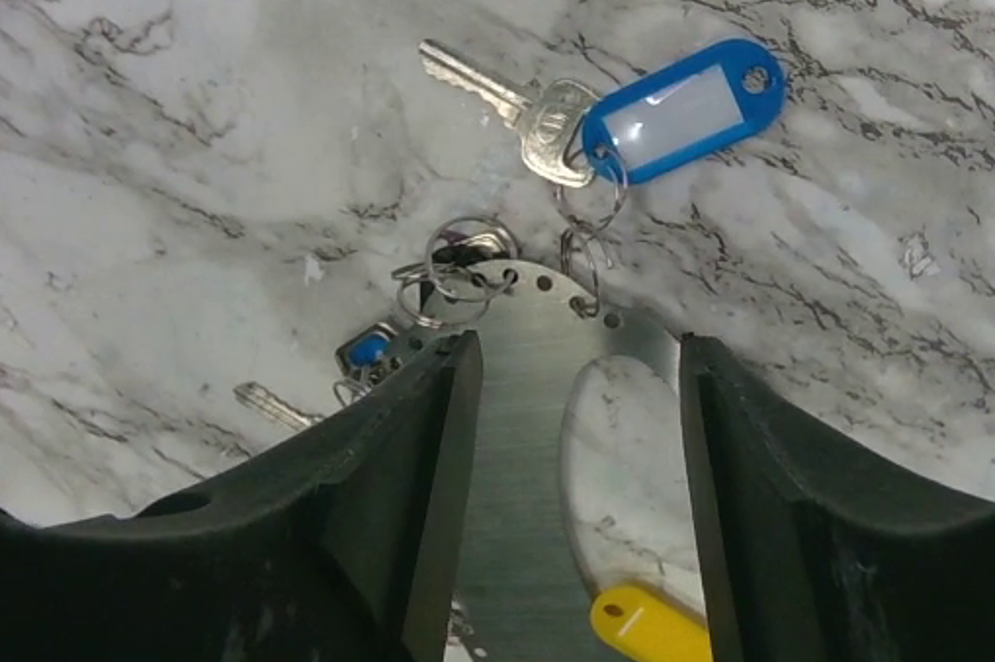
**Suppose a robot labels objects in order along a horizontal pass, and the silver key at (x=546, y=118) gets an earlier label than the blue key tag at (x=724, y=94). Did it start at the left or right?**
left

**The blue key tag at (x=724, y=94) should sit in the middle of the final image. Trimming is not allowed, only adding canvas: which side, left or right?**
right

